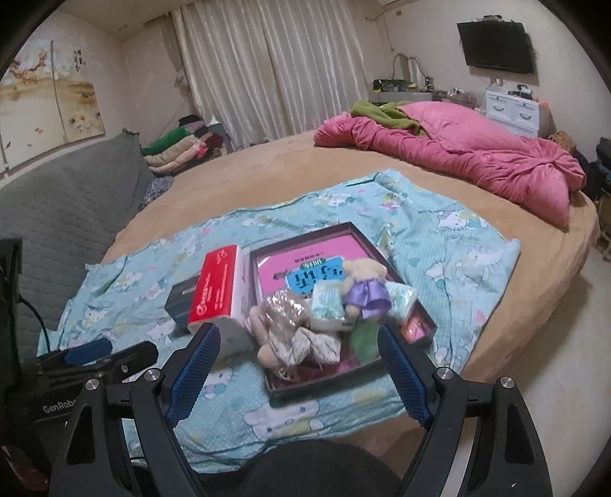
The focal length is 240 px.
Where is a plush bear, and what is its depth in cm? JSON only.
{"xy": [363, 292], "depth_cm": 26.4}
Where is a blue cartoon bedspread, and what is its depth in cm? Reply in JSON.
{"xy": [459, 263], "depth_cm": 35.7}
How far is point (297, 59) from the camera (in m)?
2.108
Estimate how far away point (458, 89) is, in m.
1.552
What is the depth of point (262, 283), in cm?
44.0
